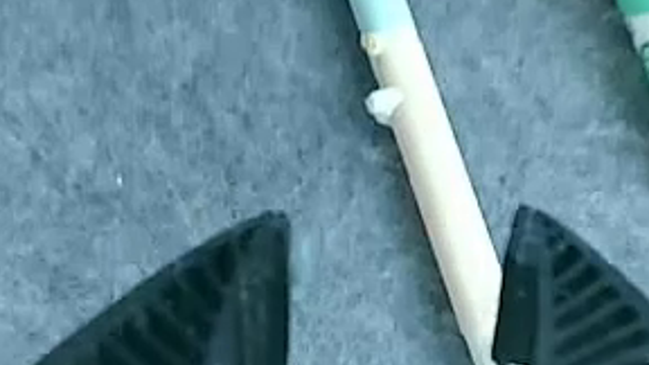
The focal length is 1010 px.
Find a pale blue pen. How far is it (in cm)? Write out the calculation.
Position in the image: (406, 102)
Opposite edges: (367, 107), (436, 84)
Apparent size = sqrt((436 - 367)^2 + (107 - 84)^2) = 73 px
Real size: about 1.6 cm
Depth = focal length * real size / apparent size = 1010 * 1.6 / 73 = 22.1 cm
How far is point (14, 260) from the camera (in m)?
0.22
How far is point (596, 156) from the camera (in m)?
0.23
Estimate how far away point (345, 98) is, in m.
0.23
